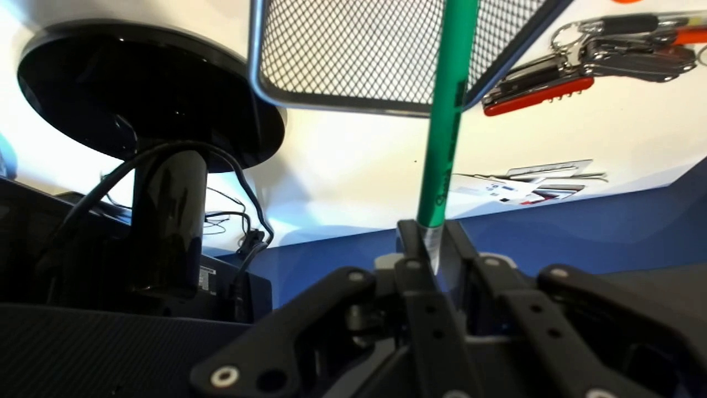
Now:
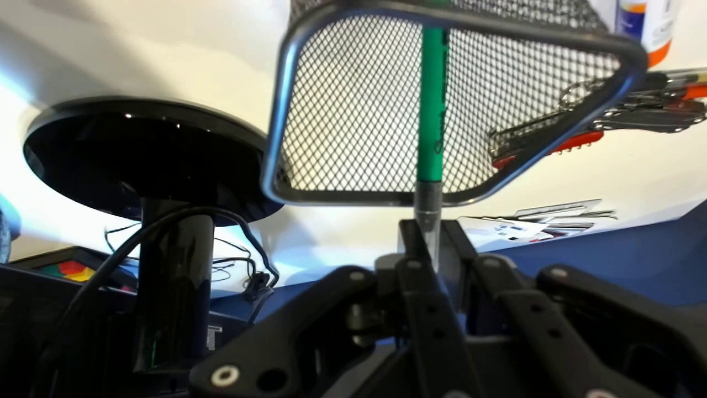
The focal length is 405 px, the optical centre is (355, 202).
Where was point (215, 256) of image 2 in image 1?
[209, 208]
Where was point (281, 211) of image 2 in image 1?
[276, 159]
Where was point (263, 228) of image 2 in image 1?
[257, 178]
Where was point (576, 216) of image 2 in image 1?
[567, 178]
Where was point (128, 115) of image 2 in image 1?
[121, 38]
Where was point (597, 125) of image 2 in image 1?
[588, 70]
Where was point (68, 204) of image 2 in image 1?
[64, 144]
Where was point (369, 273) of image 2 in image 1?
on the gripper
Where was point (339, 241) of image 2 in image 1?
[333, 198]
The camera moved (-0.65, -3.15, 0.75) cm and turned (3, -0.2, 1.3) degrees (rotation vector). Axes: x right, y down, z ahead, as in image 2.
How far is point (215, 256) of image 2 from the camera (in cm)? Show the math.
Match in image 1: (209, 208)
Lens distortion: small
With the camera's turn undone = (209, 208) rotated by (-3, 0.2, -1.3) degrees = (211, 233)
Shift in y = 233 − 256 = -23 px
Pixels from centre = 233 − 202 = 31 px
Depth = (focal length × move down − pixels from centre × move ahead) / shift = (405 × (-3.15) − 31 × 0.75) / (-23) = (-1275.75 − 23.25) / (-23) = -1299 / (-23) = 56.5 cm
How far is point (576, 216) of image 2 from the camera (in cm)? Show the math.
Match in image 1: (567, 178)
Lens distortion: small
With the camera's turn undone = (567, 178) rotated by (-3, 0.2, -1.3) degrees = (568, 194)
Shift in y = 194 − 216 = -22 px
Pixels from centre = 194 − 202 = -8 px
Depth = (focal length × move down − pixels from centre × move ahead) / shift = (405 × (-3.15) − (-8) × 0.75) / (-22) = (-1275.75 − (-6)) / (-22) = -1269.75 / (-22) = 57.7 cm
